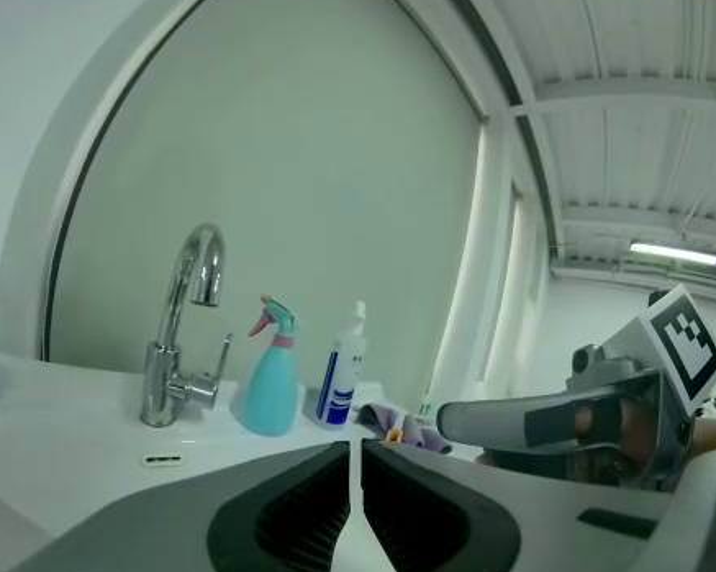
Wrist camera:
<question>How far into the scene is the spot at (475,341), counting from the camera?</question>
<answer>1253 mm.</answer>
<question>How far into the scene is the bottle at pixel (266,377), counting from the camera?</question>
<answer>326 mm.</answer>
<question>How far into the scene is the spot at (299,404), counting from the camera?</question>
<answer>442 mm.</answer>
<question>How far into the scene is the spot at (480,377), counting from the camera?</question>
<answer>1997 mm.</answer>
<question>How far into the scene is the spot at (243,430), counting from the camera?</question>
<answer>304 mm.</answer>
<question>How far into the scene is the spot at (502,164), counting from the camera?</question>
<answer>1418 mm.</answer>
